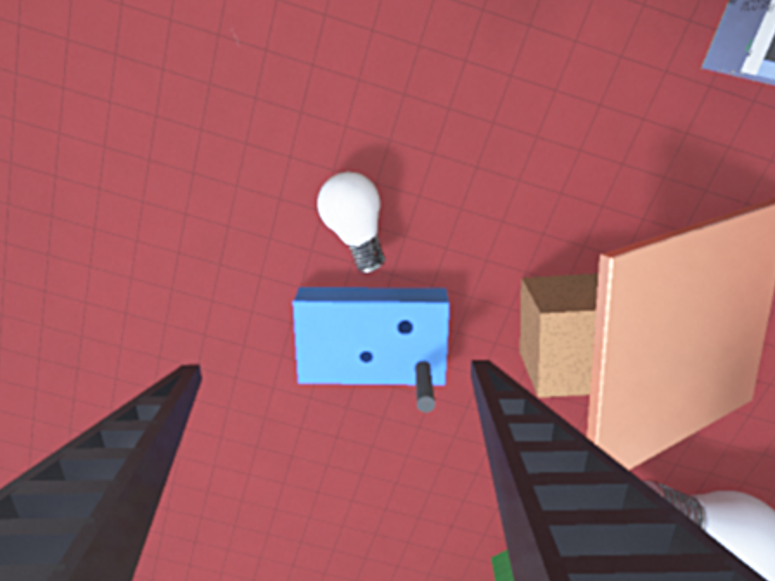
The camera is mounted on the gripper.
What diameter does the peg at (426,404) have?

About 0.3 in.

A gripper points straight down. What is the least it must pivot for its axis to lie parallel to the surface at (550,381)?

About 90 degrees.

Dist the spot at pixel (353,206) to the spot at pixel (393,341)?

About 2.7 in.

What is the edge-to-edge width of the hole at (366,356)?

About 0.3 in.

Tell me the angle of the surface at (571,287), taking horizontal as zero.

About 90 degrees.

